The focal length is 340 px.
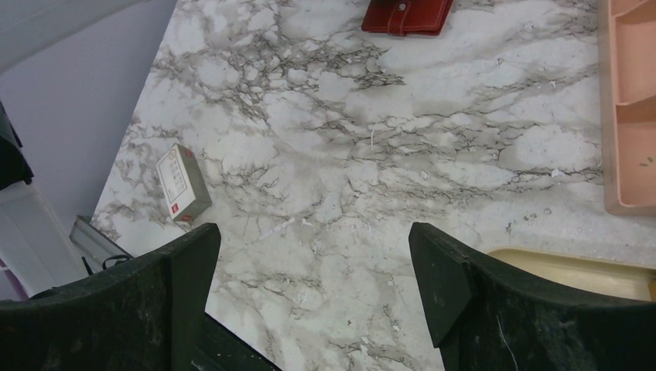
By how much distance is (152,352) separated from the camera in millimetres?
90

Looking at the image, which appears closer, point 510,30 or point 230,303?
point 510,30

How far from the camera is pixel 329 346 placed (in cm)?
38.1

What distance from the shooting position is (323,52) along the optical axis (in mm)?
474

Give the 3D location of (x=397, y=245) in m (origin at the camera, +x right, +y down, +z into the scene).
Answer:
(0.073, 0.063, 0.368)

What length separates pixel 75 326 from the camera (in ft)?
0.207

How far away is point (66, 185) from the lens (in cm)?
65.7

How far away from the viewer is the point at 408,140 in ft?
1.271

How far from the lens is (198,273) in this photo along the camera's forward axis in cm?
12.2

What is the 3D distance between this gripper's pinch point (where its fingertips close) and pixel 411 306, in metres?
0.243

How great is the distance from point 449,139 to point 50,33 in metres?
0.368

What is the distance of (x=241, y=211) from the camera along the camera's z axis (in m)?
0.485

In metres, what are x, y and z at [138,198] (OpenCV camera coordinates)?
(-0.353, 0.019, 0.611)

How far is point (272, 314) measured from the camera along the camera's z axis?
0.425 m

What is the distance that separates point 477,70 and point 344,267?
266mm

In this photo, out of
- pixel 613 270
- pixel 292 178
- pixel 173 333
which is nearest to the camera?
pixel 173 333

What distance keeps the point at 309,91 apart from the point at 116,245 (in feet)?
1.517

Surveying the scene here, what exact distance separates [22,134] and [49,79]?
0.108 m

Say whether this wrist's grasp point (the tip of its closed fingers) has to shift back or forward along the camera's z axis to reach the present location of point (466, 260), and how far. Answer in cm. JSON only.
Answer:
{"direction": "back", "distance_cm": 5.1}

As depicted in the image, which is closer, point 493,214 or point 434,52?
point 493,214

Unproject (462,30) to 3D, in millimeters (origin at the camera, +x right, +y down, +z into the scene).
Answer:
(152, -181, 383)

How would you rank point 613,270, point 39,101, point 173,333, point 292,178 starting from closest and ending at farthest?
point 173,333
point 613,270
point 292,178
point 39,101

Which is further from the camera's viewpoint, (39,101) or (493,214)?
(39,101)

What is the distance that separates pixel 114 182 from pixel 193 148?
226mm

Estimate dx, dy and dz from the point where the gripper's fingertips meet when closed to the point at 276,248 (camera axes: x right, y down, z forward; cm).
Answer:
(-6.4, 6.2, 29.4)

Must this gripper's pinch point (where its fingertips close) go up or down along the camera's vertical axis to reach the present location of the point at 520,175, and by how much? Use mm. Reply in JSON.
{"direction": "up", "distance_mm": 30}

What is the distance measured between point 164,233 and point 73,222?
292 mm
